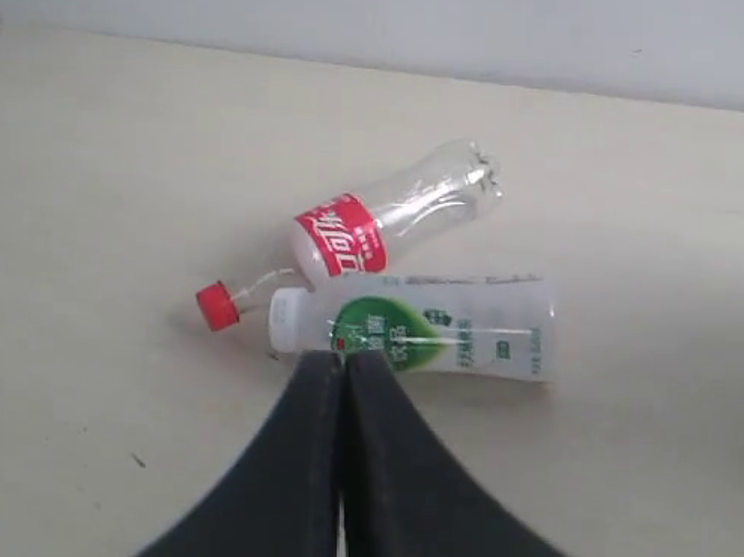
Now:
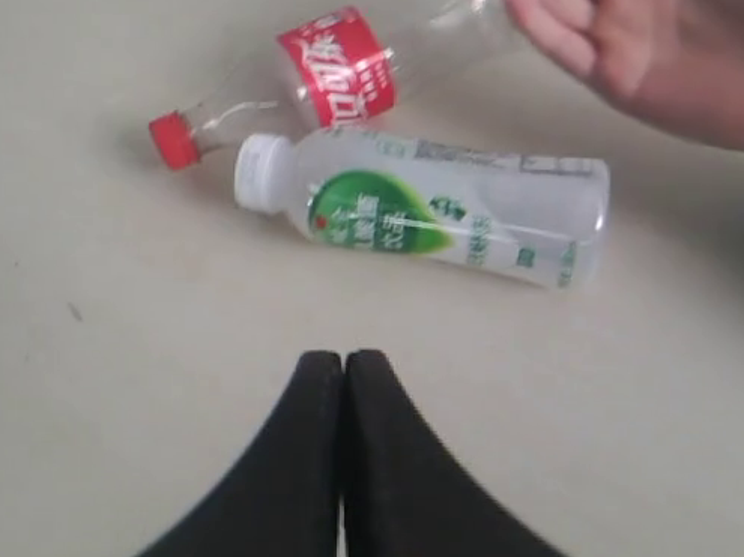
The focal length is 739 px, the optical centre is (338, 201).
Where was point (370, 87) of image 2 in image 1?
[366, 248]
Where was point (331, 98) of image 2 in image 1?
[338, 256]
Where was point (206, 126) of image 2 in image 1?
[240, 295]
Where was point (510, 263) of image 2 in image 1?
[492, 357]
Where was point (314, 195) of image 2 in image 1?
[333, 324]
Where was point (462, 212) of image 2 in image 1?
[449, 318]
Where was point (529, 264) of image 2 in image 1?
[507, 356]
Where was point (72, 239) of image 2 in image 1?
[132, 397]
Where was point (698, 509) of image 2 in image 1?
[683, 541]
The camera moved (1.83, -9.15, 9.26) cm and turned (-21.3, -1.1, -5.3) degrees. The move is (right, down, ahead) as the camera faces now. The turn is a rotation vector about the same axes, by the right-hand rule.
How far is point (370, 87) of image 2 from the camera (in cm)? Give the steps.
In image 1: (366, 248)
Lens distortion: small
With the camera's turn undone = (366, 248) rotated by (21.3, 1.1, 5.3) degrees = (391, -31)
Disparity in y = -31 - 87 = -118 px
Pixels from centre = -31 - 201 = -232 px
Depth = (focal length * move down - pixels from centre * move ahead) / disparity = (739 * (-9.15) - (-232) * 9.26) / (-118) = (-6761.85 - (-2148.32)) / (-118) = -4613.53 / (-118) = 39.1 cm
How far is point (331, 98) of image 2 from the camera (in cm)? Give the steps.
In image 1: (338, 256)
Lens distortion: small
With the camera's turn undone = (338, 256) rotated by (21.3, 1.1, 5.3) degrees = (361, -25)
Disparity in y = -25 - 98 = -123 px
Pixels from centre = -25 - 201 = -226 px
Depth = (focal length * move down - pixels from centre * move ahead) / disparity = (739 * (-9.15) - (-226) * 9.26) / (-123) = (-6761.85 - (-2092.76)) / (-123) = -4669.09 / (-123) = 38.0 cm
